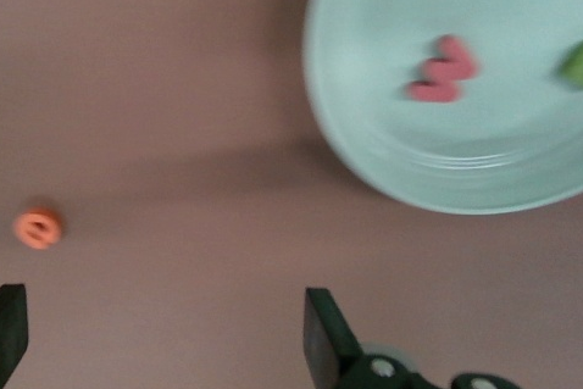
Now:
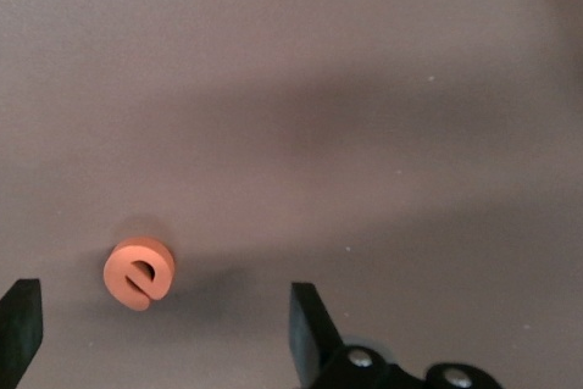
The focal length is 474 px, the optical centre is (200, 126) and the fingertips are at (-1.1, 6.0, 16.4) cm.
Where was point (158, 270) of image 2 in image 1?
[49, 227]
